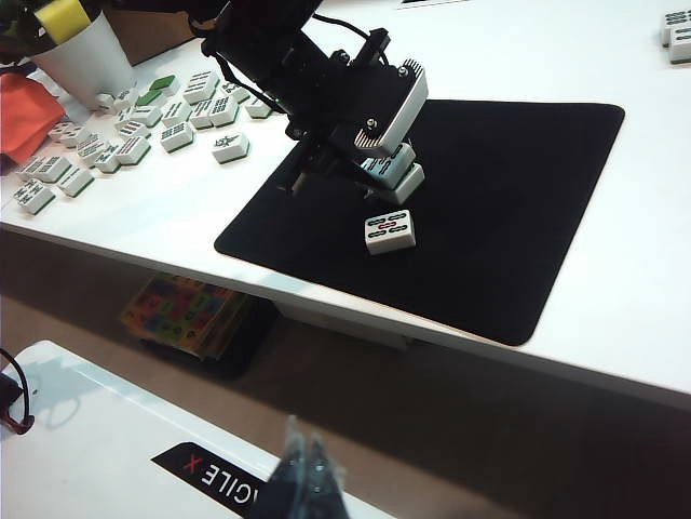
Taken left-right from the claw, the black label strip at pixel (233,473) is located 86 mm to the left.
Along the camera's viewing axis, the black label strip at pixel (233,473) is 381 mm out.
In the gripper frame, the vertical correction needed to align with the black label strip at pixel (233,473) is 259 mm down.
